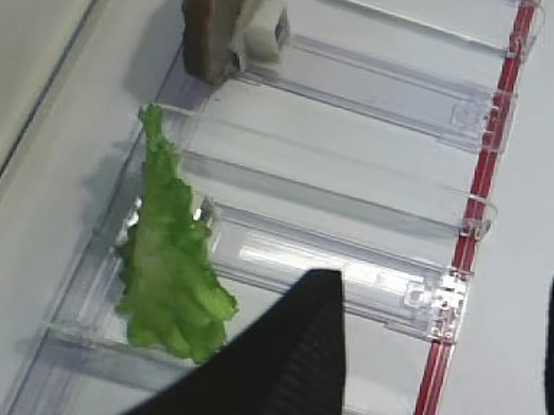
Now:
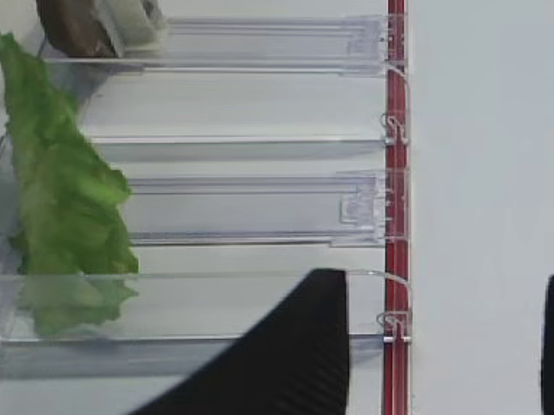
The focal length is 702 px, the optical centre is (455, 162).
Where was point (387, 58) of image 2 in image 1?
[485, 137]
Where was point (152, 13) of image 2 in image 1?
[280, 35]
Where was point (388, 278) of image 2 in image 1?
[426, 375]
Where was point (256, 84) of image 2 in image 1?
[358, 129]
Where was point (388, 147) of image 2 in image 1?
[461, 238]
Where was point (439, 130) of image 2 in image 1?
[510, 231]
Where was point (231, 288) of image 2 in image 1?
hidden
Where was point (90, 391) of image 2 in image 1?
hidden
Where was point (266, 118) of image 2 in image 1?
[359, 172]
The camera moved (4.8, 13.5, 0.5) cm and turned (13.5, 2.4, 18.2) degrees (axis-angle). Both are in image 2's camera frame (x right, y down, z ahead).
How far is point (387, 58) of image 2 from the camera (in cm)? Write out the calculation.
Match in image 1: (485, 137)
Lens distortion: small
Without the rotation = (485, 137) rotated by (-13.5, -2.4, -18.2) degrees = (473, 298)
Disparity in y = 298 - 58 = 240 px
Pixels from centre = 298 - 162 = 136 px
Depth = (focal length * move down - pixels from centre * move ahead) / disparity = (702 * 13.5 - 136 * 0.5) / 240 = (9477 - 68) / 240 = 9409 / 240 = 39.2 cm
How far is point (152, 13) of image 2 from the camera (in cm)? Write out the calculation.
Match in image 1: (280, 35)
Lens distortion: small
Without the rotation = (280, 35) rotated by (-13.5, -2.4, -18.2) degrees = (245, 265)
Disparity in y = 265 - 13 = 252 px
Pixels from centre = 265 - 162 = 103 px
Depth = (focal length * move down - pixels from centre * move ahead) / disparity = (702 * 13.5 - 103 * 0.5) / 252 = (9477 - 51.5) / 252 = 9425.5 / 252 = 37.4 cm
